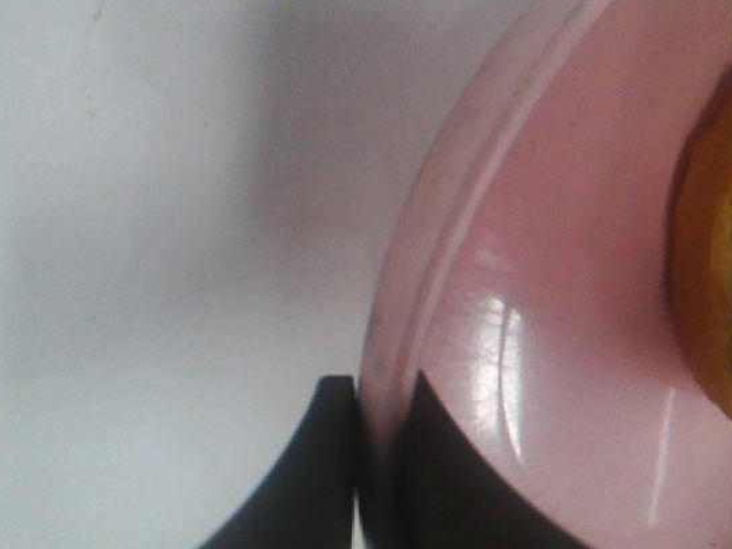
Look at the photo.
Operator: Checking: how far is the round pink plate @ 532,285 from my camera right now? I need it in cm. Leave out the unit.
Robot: 13.0
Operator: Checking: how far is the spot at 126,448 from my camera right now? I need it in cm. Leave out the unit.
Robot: 17.5
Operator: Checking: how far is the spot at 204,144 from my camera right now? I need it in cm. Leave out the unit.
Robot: 16.1
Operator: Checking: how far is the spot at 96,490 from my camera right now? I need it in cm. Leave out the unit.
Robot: 17.5
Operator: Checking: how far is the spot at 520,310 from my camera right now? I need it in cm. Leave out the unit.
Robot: 13.0
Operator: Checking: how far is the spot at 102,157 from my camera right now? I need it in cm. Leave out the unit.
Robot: 15.3
